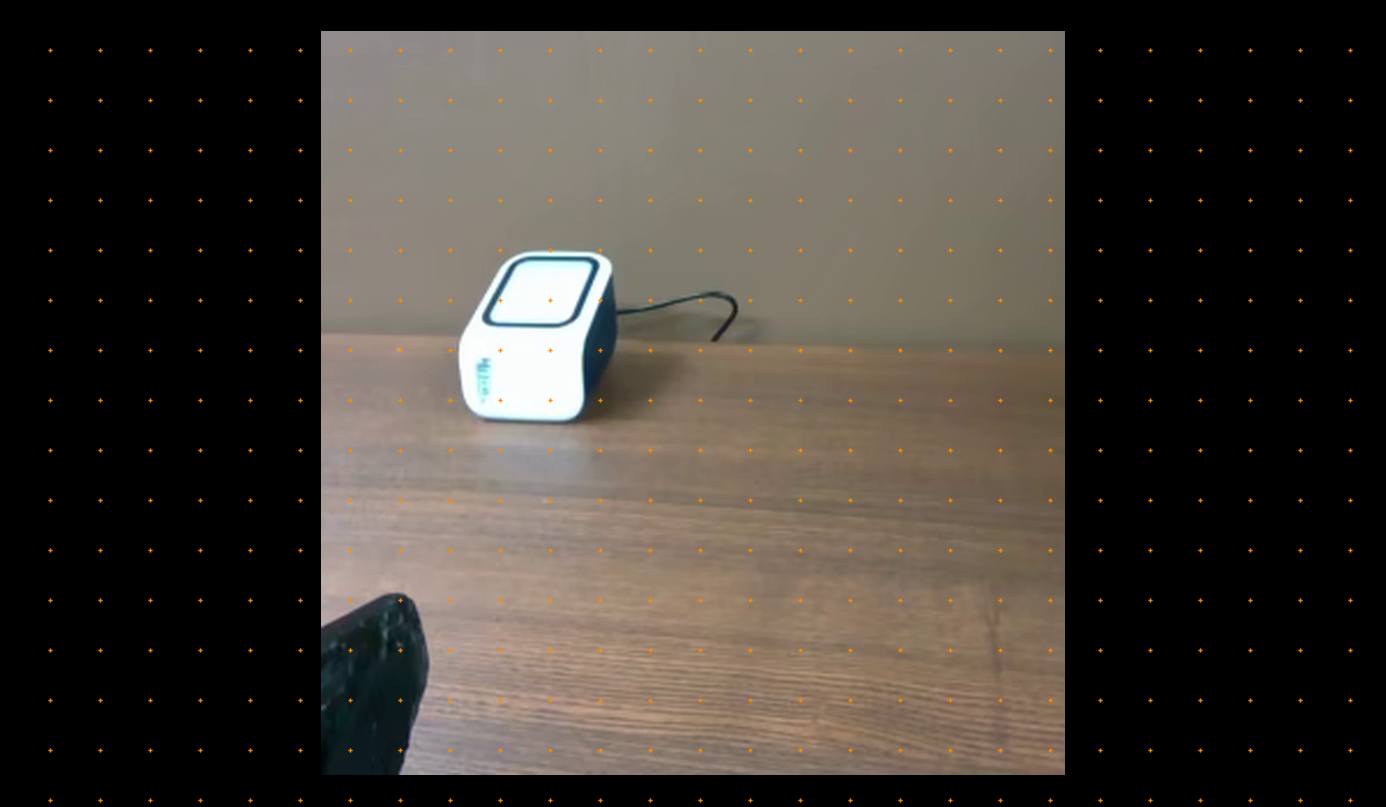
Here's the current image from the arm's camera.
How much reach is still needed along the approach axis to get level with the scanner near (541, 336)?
39.5 cm

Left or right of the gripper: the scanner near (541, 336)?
Left

